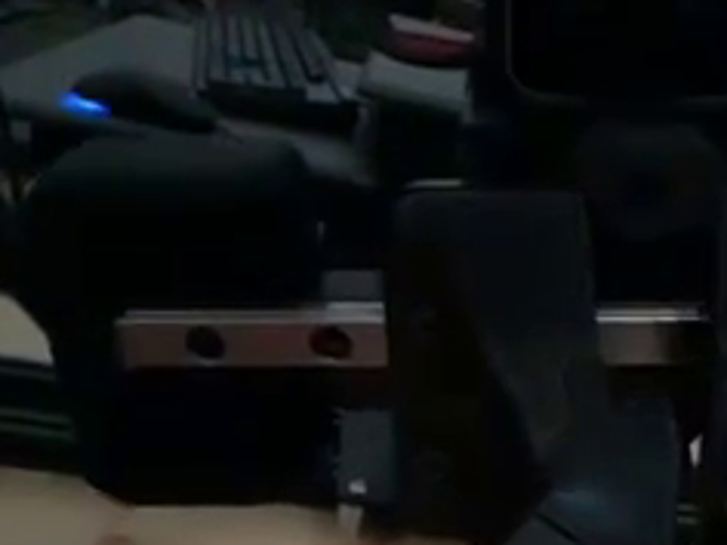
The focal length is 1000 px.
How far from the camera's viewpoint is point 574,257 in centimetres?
14.1

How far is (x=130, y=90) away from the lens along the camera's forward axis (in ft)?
3.030

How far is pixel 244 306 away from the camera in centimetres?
17.6

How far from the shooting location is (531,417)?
127 mm

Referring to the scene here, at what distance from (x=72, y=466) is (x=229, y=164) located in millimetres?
388

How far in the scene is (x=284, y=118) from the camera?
0.991 m

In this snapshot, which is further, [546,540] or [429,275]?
[429,275]

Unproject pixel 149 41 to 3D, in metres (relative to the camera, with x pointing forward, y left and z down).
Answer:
(1.237, 0.238, -0.267)

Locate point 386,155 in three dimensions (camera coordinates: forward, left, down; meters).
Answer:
(0.913, -0.024, -0.104)

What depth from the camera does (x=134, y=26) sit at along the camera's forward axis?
1.326 m

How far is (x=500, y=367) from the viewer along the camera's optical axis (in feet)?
0.437

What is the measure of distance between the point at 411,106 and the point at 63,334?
29.41 inches

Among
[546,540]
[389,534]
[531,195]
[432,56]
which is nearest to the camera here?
[546,540]

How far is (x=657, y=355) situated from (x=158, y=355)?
3.27 inches

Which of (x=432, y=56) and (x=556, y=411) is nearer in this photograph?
(x=556, y=411)

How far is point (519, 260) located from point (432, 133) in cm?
76.5

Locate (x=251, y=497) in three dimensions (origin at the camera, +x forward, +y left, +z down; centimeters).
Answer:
(18.5, 1.9, 4.0)

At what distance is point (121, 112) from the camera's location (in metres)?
0.911

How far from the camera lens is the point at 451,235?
14.7cm

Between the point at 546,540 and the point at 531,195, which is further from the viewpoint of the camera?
the point at 531,195

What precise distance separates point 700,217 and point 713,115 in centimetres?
2.1

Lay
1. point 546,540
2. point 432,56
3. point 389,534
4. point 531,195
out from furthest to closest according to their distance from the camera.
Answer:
point 432,56 → point 389,534 → point 531,195 → point 546,540
